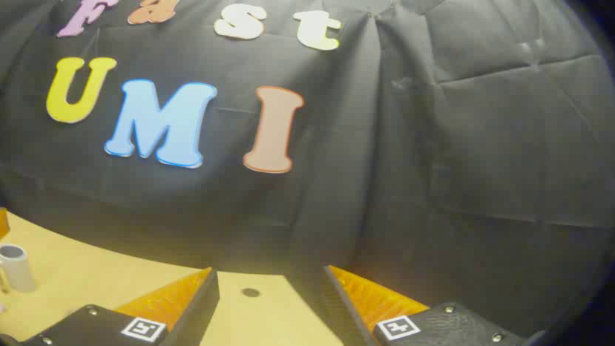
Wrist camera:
[INFO] farther one between the spot at pixel x=290, y=286 and the spot at pixel x=287, y=304: spot at pixel x=290, y=286
[INFO] the spot at pixel x=279, y=196 z-depth (cm): 84.0
[INFO] sensor-to-spot at pixel x=258, y=130 distance (cm): 82.6
